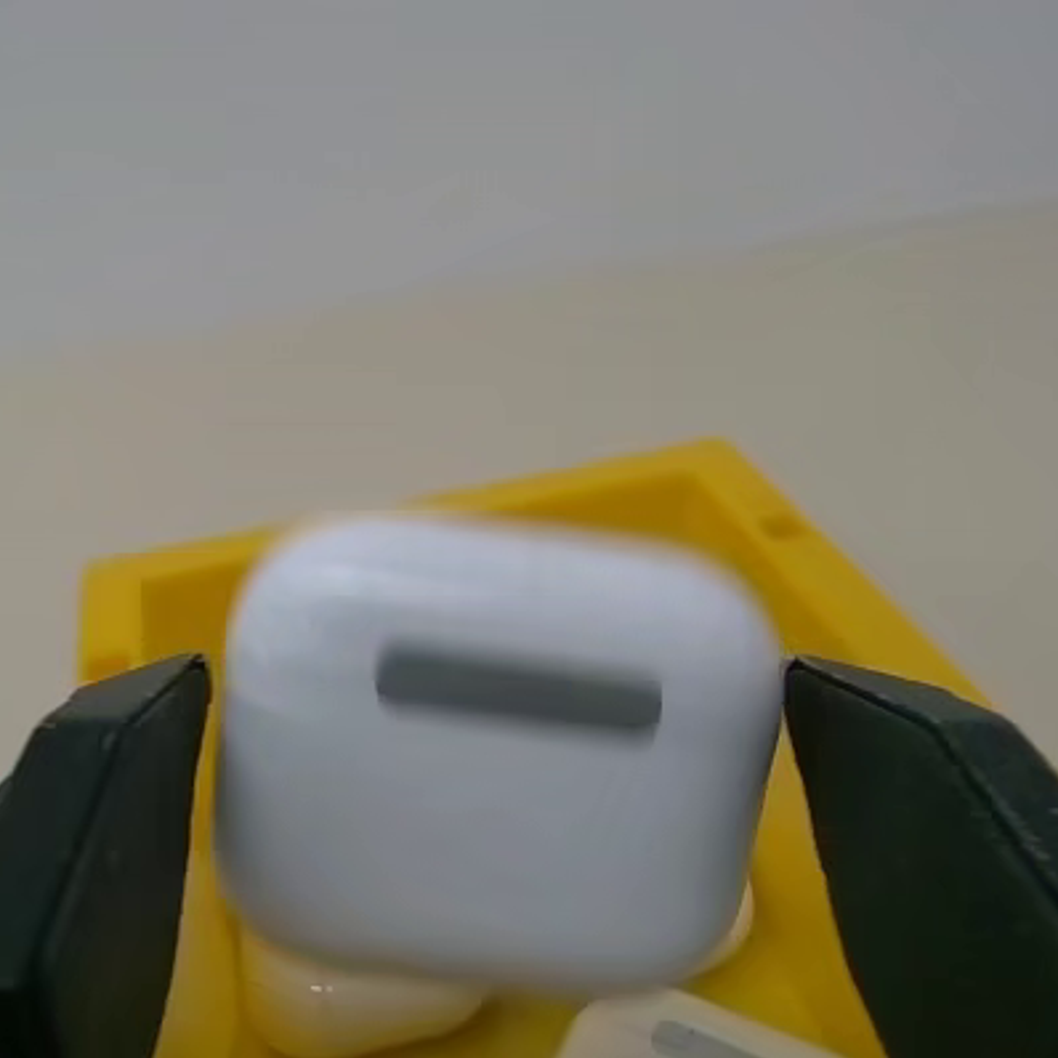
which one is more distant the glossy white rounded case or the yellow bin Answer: the yellow bin
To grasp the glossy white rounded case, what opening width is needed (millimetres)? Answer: 47 mm
